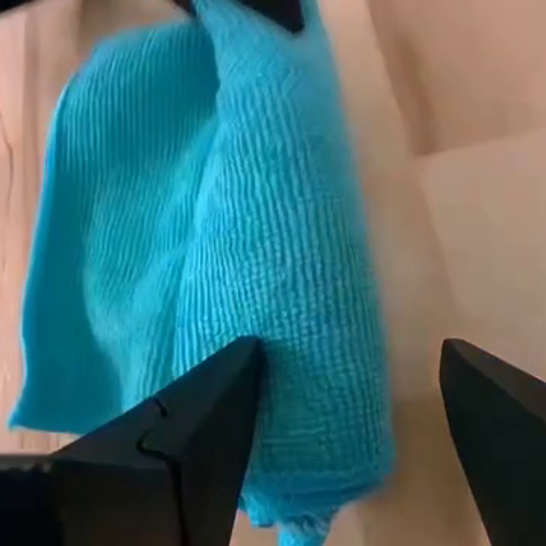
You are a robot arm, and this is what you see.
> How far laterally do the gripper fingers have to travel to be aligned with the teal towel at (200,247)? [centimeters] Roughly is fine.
4 cm left
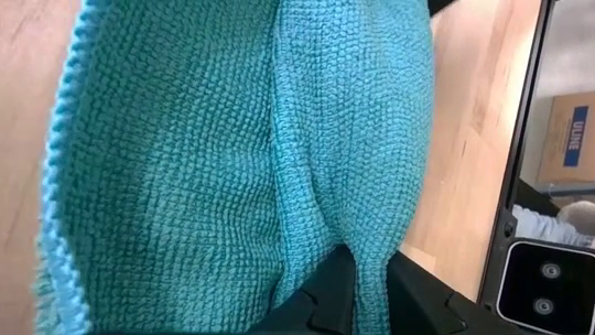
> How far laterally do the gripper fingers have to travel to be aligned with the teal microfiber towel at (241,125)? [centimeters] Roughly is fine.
4 cm left
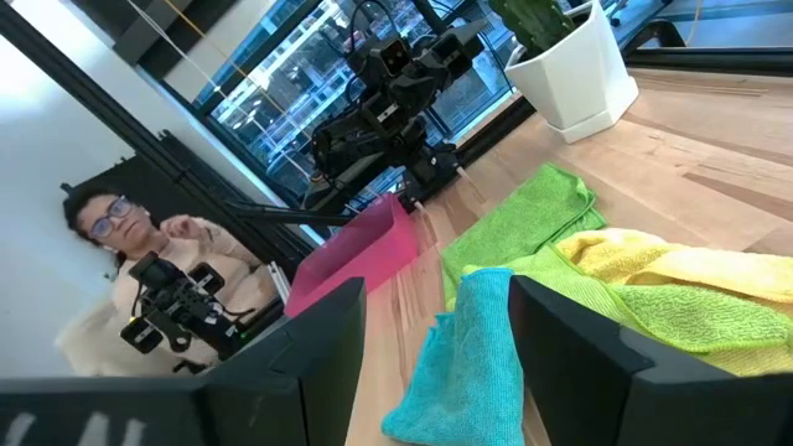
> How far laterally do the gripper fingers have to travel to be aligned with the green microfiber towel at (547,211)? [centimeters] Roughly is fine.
15 cm right
